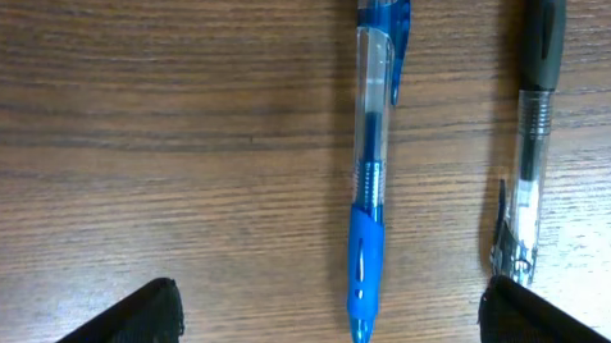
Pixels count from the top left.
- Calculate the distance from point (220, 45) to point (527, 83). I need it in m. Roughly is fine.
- They're about 0.10 meters apart.
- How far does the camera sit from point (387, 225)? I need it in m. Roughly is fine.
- That's 0.15 meters.
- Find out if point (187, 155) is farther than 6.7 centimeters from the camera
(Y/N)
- Y
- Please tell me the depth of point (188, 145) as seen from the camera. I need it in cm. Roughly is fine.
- 14 centimeters from the camera.
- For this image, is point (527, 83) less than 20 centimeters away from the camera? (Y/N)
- Y
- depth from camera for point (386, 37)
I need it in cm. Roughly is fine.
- I'd estimate 12 centimeters.
